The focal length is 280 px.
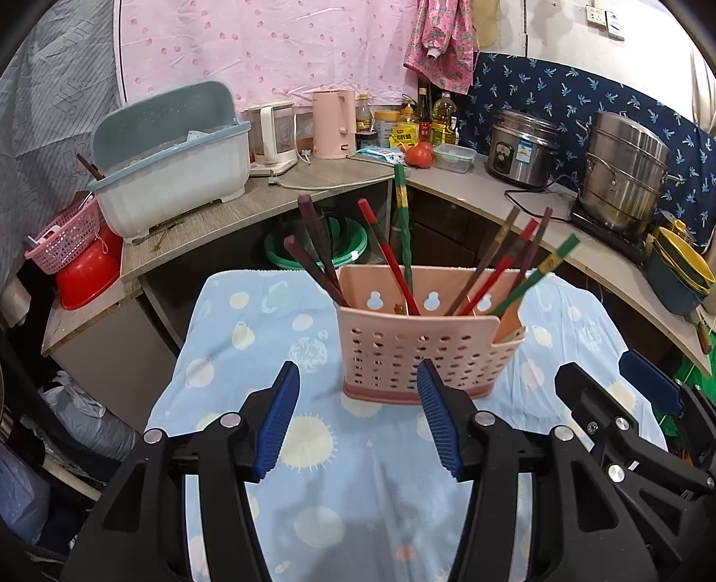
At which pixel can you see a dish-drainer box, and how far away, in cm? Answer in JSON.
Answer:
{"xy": [170, 165], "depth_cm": 44.7}

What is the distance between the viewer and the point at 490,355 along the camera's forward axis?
248 mm

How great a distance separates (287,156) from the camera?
77.0 cm

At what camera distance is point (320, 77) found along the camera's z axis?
0.79 m

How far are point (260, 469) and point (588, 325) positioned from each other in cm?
51.2

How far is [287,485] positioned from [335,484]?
0.162 ft

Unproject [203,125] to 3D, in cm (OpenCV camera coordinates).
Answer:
(-43.2, -46.5, 59.6)

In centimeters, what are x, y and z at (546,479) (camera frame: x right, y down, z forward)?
(5.3, 5.3, 5.2)

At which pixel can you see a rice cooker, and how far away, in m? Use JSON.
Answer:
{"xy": [522, 147], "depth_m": 0.711}

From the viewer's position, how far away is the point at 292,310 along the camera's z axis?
40.7 cm

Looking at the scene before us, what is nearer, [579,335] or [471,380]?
[471,380]

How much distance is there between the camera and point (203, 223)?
0.54 metres

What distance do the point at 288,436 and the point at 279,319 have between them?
0.17 metres

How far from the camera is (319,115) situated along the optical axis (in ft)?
2.57

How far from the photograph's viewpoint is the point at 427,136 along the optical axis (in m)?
1.02

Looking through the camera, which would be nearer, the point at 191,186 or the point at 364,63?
the point at 191,186

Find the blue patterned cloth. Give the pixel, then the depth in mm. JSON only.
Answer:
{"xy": [310, 474], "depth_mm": 241}

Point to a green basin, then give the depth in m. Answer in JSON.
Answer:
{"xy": [347, 242], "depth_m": 0.954}

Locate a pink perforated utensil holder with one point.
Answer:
(415, 355)

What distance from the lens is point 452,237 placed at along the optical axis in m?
0.91

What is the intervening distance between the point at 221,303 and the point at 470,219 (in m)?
0.74

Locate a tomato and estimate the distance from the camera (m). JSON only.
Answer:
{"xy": [419, 155], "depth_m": 0.858}
